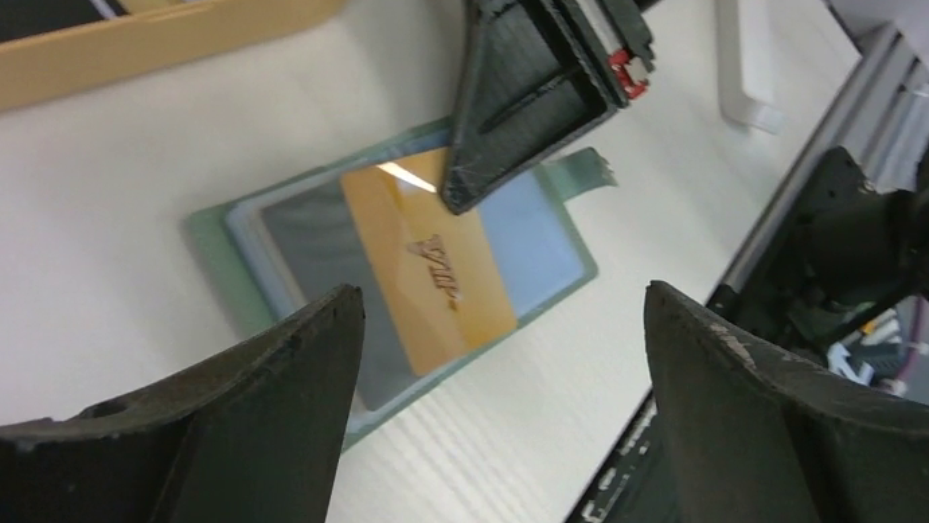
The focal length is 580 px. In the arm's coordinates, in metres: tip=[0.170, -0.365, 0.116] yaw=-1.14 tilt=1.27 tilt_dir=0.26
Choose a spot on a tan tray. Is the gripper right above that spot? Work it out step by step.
Tan tray: at (7, 74)
Where the gripper would land: (396, 341)
Gap right in the picture ≈ -0.132 m
Gap up in the picture ≈ 0.070 m
Picture right, in the arm's axes = (cos(yaw), sin(yaw)) = (cos(-1.14), sin(-1.14)) = (0.418, -0.909)
Picture up, in the arm's axes = (-sin(yaw), cos(yaw)) = (0.909, 0.418)
Move = gap right * picture right + gap up * picture up = -0.132 * (0.418, -0.909) + 0.070 * (0.909, 0.418) = (0.008, 0.149) m
Goal = tip + move = (0.170, -0.365) + (0.008, 0.149) = (0.178, -0.216) m
Distance to move = sqrt(0.008^2 + 0.149^2) = 0.149 m
Lined up (within 0.02 m)? 0.149 >= 0.02, so no
